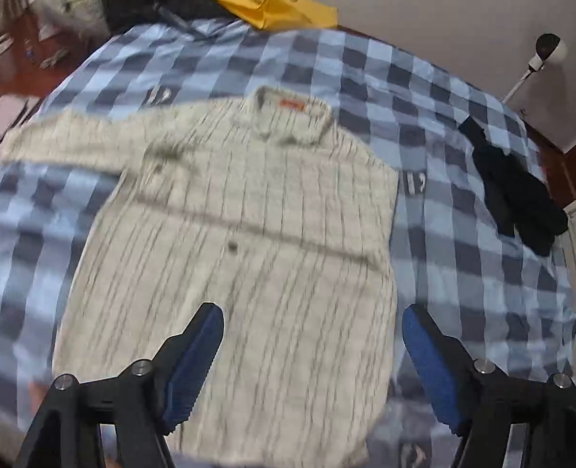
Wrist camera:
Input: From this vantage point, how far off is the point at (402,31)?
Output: 164.5 centimeters
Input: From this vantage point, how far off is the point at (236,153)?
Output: 55.7 centimeters
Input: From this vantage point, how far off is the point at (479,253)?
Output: 57.1 centimeters
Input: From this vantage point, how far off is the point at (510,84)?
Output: 163.3 centimeters
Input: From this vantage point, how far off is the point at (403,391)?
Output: 41.6 centimeters
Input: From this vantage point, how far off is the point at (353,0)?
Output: 153.7 centimeters
